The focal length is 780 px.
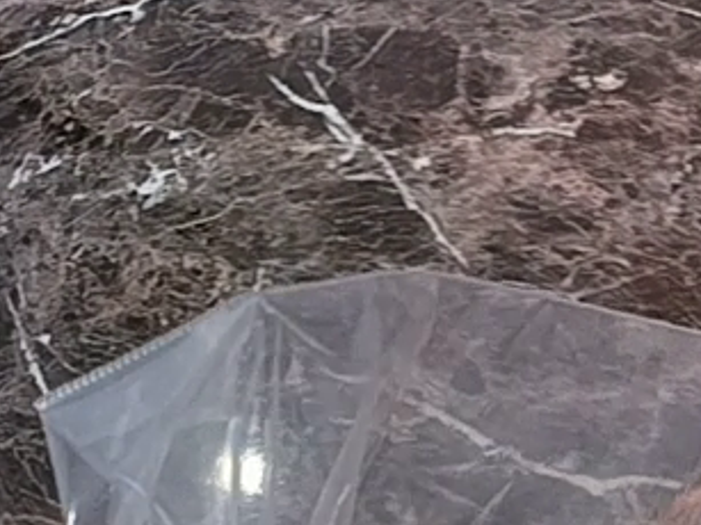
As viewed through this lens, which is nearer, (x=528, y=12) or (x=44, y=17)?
(x=528, y=12)

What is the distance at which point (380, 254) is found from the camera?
15.37 inches

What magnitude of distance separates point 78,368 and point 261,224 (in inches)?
5.18

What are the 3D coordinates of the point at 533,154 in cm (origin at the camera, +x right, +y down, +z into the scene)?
(9.3, -5.4, 38.7)

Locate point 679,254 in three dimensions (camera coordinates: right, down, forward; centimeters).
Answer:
(15.4, -0.5, 34.5)

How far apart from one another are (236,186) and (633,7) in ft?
0.805

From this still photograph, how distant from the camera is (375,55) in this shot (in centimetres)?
43.9

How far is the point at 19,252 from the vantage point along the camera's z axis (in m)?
0.466

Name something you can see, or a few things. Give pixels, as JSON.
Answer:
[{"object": "bag", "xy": [425, 453]}]

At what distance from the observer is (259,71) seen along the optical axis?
1.514 ft

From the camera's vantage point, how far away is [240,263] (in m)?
0.412

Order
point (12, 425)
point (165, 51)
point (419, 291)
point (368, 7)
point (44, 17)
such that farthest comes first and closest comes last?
point (44, 17)
point (165, 51)
point (368, 7)
point (12, 425)
point (419, 291)

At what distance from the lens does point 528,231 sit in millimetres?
372

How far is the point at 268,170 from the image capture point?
431 mm

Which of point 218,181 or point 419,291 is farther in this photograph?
point 218,181

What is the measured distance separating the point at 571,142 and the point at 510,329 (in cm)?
10.3

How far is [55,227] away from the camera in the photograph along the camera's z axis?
46.4cm

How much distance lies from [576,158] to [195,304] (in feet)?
0.695
